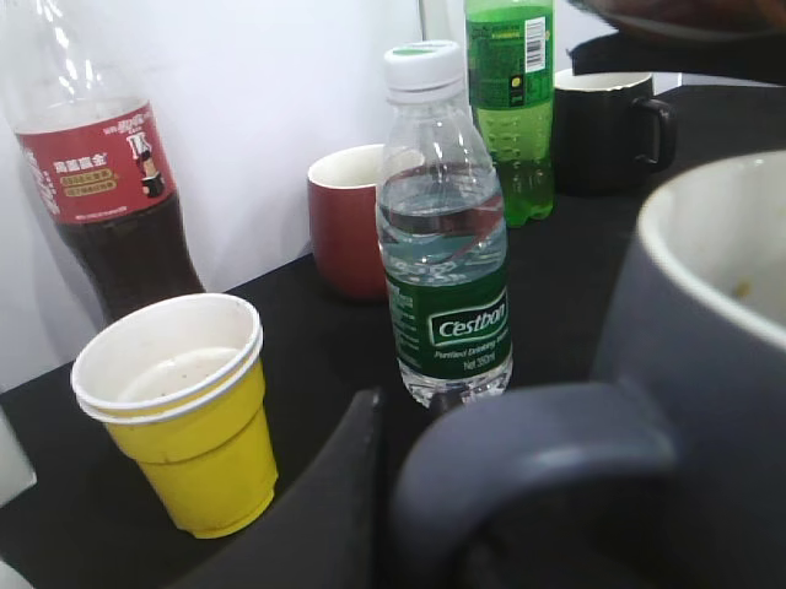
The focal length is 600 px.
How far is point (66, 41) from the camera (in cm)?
26.7
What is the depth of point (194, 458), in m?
0.224
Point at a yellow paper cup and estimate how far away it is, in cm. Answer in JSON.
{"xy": [186, 419], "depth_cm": 21.2}
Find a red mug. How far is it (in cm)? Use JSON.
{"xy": [345, 221], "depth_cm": 36.3}
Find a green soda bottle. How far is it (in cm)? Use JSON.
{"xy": [510, 100], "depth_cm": 41.6}
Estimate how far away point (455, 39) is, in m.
0.492
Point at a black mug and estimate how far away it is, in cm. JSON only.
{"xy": [608, 123], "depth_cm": 46.3}
